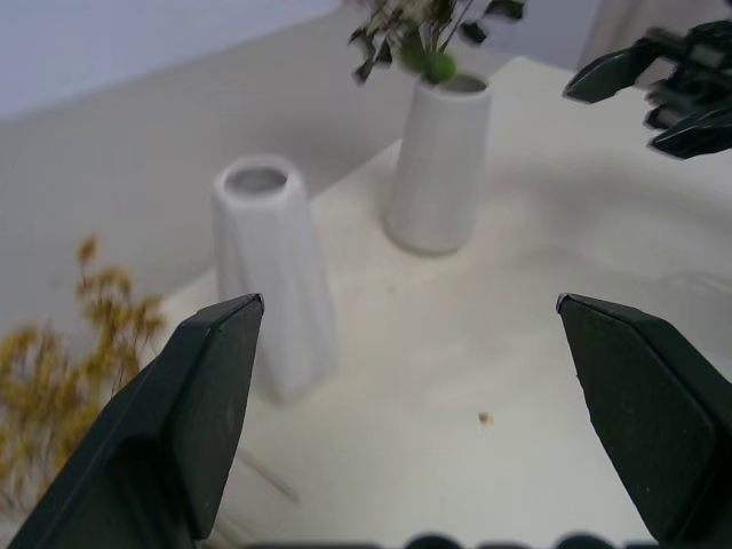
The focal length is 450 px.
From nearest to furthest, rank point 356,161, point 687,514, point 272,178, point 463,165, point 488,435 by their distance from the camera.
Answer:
point 687,514, point 272,178, point 488,435, point 463,165, point 356,161

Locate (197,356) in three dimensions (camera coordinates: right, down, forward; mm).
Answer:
(-26, 12, 69)

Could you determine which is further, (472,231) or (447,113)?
(472,231)

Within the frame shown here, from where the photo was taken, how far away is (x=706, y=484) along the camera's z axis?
0.062m

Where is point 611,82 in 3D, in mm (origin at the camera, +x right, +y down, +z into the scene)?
(168, -133, 305)

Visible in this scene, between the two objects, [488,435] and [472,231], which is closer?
[488,435]

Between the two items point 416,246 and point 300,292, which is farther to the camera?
point 416,246

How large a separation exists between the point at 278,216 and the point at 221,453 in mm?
161

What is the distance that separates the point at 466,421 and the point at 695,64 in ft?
0.838

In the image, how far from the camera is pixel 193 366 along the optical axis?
2.65 inches

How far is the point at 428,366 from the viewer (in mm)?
313

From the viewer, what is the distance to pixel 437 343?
12.90 inches

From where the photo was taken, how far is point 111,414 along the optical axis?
0.201 feet

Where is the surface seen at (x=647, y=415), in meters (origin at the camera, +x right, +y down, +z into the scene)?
(0.046, 0.023, 0.072)

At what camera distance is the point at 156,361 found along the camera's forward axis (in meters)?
0.069

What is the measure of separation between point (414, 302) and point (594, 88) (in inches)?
7.89

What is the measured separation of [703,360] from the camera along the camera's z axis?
0.226 feet

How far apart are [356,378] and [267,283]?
0.100 meters

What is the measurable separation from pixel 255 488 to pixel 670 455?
0.232m

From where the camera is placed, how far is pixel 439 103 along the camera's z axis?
320 mm

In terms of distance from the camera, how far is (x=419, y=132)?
0.343 metres

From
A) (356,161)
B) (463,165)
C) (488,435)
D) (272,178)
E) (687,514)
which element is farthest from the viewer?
(356,161)

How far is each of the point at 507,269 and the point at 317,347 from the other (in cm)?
18.6
